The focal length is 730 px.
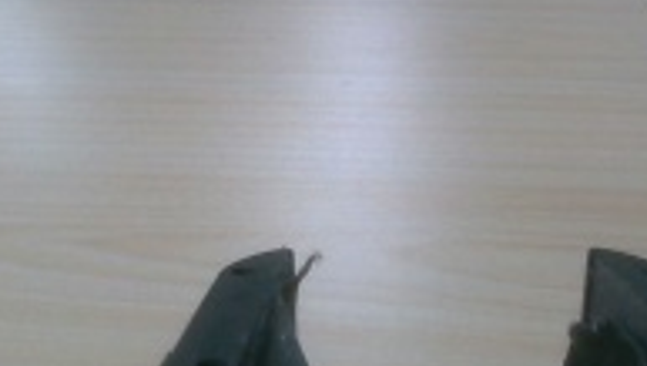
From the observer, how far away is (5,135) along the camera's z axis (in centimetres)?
35.7

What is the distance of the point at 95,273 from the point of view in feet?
0.862

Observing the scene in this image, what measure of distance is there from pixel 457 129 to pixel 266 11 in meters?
0.200

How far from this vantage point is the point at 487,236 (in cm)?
27.0

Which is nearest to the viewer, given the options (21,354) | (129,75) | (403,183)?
(21,354)

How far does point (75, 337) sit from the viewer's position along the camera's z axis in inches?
9.25

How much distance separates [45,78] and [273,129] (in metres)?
0.146

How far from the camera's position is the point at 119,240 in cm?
28.0

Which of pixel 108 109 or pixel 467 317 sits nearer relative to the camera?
pixel 467 317

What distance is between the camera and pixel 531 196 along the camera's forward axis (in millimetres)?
290

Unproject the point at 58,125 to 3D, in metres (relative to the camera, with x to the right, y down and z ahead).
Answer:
(-0.127, -0.026, 0.364)

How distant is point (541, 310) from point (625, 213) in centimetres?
7.1

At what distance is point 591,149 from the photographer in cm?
32.1

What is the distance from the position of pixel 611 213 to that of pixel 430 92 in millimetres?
128

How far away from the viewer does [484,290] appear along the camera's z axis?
244 millimetres

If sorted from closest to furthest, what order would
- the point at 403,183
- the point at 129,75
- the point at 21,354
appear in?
the point at 21,354
the point at 403,183
the point at 129,75

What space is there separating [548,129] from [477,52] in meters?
0.097

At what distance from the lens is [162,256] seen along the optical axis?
10.62 inches

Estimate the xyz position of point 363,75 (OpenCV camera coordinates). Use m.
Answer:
(0.023, -0.057, 0.400)

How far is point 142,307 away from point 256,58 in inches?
8.33

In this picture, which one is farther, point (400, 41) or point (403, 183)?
point (400, 41)

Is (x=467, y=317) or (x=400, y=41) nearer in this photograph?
(x=467, y=317)

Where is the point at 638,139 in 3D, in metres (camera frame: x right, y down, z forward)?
(0.145, -0.020, 0.328)
